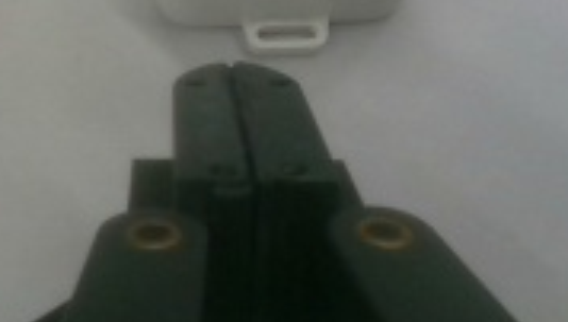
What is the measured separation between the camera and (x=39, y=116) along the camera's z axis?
0.567 ft

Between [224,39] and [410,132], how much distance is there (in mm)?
54

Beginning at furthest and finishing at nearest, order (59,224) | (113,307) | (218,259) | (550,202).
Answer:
(550,202), (59,224), (218,259), (113,307)

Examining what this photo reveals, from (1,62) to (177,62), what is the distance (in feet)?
0.156

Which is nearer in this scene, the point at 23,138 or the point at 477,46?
the point at 23,138

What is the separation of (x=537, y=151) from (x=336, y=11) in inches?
2.42

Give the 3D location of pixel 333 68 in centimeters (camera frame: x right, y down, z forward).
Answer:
(1.3, -2.5, 18.9)

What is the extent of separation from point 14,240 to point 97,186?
0.92 inches

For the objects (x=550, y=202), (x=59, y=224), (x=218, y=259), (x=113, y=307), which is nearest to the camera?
(x=113, y=307)

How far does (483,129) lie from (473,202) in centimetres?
2.0

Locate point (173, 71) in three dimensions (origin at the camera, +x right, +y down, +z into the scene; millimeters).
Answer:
(-29, -24, 183)

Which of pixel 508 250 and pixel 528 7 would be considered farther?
pixel 528 7

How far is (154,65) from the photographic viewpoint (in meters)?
0.182

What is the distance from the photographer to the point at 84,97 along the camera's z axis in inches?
6.93

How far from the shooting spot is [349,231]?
0.077 metres

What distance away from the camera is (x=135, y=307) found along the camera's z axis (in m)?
0.063

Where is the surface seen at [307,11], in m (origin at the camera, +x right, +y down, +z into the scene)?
(0.006, -0.040, 0.183)

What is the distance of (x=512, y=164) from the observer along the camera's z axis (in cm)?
18.7

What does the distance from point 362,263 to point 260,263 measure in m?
0.016

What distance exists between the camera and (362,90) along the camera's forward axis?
7.40 inches

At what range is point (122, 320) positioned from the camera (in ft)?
0.200

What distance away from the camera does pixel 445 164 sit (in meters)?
0.184

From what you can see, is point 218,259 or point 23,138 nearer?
point 218,259
